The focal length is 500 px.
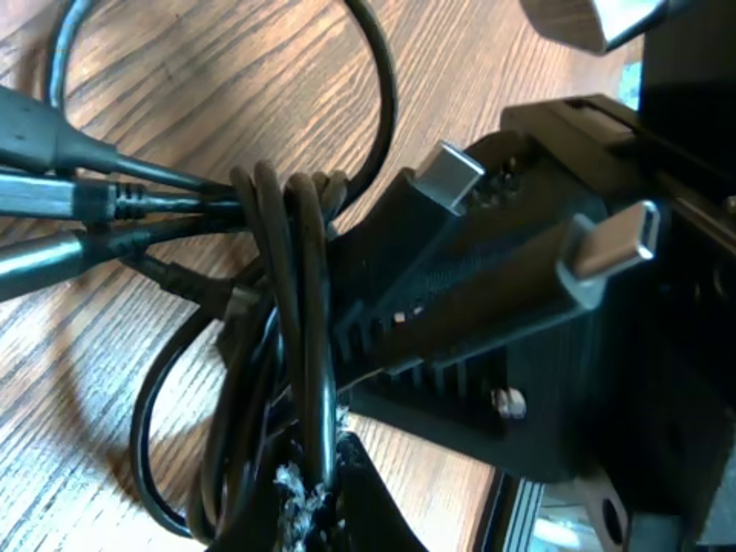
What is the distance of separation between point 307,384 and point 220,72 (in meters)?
0.123

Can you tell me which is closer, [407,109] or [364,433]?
[364,433]

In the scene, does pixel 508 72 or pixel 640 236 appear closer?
pixel 640 236

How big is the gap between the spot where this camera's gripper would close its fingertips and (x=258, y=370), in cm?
2.1

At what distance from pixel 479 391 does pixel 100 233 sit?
89 millimetres

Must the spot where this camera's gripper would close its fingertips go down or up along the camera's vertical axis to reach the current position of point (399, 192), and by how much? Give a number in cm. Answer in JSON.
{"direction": "up", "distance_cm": 4.8}

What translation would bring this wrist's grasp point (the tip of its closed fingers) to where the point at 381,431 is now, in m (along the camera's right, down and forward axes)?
(0.014, 0.043, 0.151)

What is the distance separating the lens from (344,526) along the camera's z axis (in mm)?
60

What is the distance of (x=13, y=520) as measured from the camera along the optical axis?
11.3 cm

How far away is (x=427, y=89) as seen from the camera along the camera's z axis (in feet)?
0.906

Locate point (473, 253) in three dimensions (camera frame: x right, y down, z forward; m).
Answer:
(0.019, -0.004, 0.092)

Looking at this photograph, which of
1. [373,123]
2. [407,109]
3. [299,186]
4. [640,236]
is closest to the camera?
[640,236]

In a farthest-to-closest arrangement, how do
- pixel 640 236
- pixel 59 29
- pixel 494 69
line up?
pixel 494 69 → pixel 59 29 → pixel 640 236

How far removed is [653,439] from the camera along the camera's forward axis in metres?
0.091

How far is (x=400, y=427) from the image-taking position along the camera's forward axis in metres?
0.113

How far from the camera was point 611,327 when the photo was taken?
90mm

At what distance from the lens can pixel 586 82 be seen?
22.44 inches

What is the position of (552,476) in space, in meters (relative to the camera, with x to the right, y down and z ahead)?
(0.039, 0.042, 0.108)

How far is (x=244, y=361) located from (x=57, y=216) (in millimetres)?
49

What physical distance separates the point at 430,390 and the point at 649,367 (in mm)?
42

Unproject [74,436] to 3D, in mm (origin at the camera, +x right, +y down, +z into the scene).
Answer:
(-78, 43, 125)

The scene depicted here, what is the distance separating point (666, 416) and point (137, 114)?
145 mm

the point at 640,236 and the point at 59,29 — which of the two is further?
the point at 59,29

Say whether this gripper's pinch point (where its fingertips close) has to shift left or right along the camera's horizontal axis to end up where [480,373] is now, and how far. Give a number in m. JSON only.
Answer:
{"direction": "right", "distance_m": 0.032}

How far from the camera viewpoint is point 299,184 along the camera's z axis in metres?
0.096

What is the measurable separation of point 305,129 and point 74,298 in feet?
0.360

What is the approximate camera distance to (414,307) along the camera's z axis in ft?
0.311
